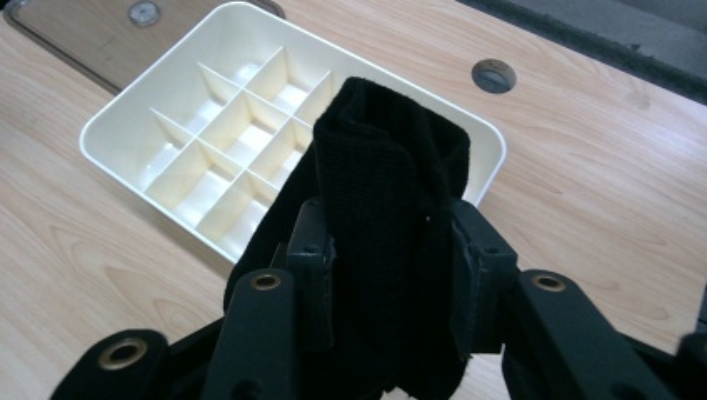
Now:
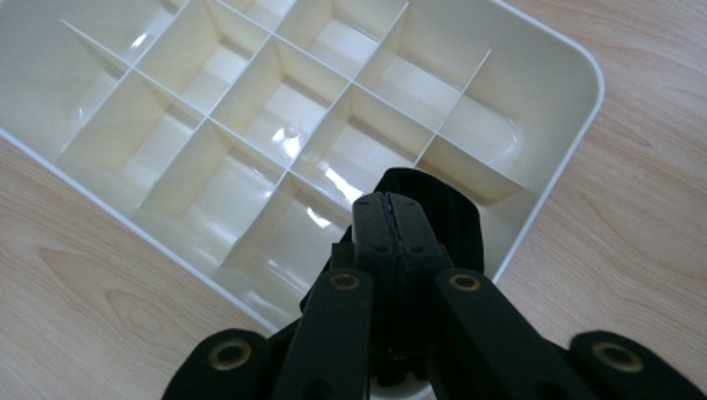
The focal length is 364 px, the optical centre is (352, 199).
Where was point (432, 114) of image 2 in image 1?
hidden
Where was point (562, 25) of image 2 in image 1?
[493, 112]
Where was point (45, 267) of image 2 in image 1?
[109, 281]
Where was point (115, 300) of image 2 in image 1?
[161, 307]
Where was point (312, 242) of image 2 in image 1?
hidden
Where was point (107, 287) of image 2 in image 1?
[155, 297]
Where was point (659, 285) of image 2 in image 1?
hidden
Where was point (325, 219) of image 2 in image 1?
hidden
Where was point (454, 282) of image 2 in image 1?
on the gripper
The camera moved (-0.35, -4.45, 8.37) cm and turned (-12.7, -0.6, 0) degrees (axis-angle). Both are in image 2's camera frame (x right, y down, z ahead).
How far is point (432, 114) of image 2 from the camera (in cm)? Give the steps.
In image 1: hidden, so can't triangulate
Depth by eye ≈ 25.4 cm
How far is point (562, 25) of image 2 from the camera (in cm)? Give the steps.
In image 1: (493, 112)
Lens distortion: small
With the camera's turn undone = (493, 112) rotated by (12.7, 0.6, 0) degrees = (509, 20)
Parallax in x = 509 − 562 = -53 px
Pixels from centre = 509 − 352 = 157 px
Depth = (focal length × move right − pixels from centre × move ahead) / parallax = (364 × (-0.35) − 157 × 8.37) / (-53) = (-127.4 − 1314.09) / (-53) = -1441.49 / (-53) = 27.2 cm
